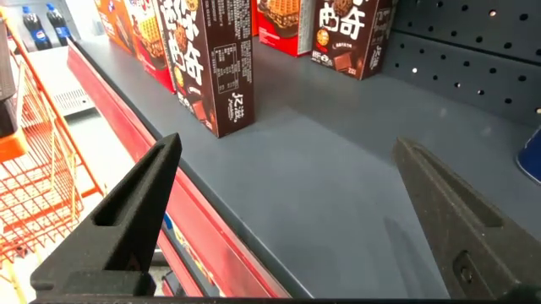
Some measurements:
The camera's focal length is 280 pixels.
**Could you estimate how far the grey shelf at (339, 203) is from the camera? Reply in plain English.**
From the viewpoint of this photo, the grey shelf at (339, 203) is 8.5 inches away.

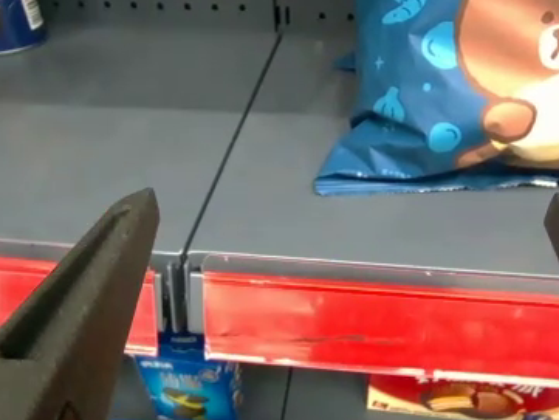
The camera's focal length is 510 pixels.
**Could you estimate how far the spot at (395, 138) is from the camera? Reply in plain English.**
From the viewpoint of this photo, the spot at (395, 138) is 9.8 inches away.

